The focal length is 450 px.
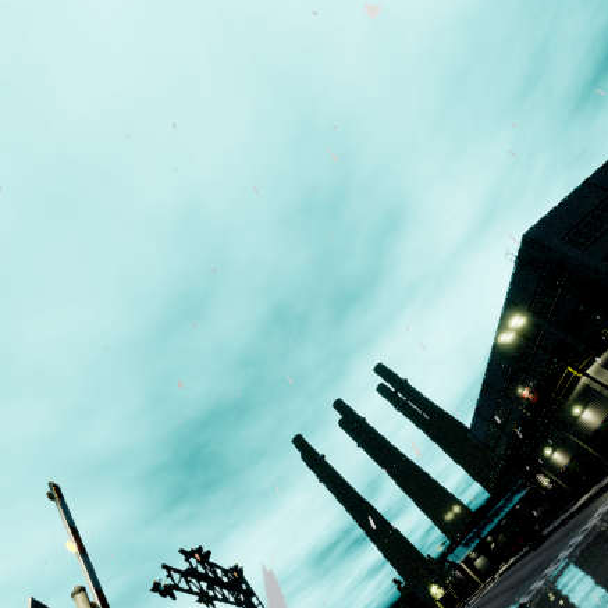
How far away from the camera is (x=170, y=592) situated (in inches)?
577

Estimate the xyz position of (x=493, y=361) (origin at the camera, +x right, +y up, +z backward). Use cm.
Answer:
(2133, -691, -5089)

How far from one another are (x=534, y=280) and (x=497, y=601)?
25.8m

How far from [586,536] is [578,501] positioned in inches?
907

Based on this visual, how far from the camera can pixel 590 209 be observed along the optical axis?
37577 mm

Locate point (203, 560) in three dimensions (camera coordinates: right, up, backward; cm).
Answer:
(-367, -937, -1506)

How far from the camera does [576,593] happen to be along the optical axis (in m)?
12.1

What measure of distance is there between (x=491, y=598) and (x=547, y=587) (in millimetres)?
27650

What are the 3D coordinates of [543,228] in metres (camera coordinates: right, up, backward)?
(19.00, 5.62, -37.22)

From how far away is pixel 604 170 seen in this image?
40.1m

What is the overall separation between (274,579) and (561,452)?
43571 millimetres

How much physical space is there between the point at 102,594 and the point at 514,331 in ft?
98.2

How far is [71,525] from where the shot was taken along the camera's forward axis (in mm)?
7080

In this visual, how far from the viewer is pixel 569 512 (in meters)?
35.9

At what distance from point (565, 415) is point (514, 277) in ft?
42.9

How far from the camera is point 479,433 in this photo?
6453 cm

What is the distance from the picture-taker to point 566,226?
36.9 metres

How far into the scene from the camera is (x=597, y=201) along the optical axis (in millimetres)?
38007
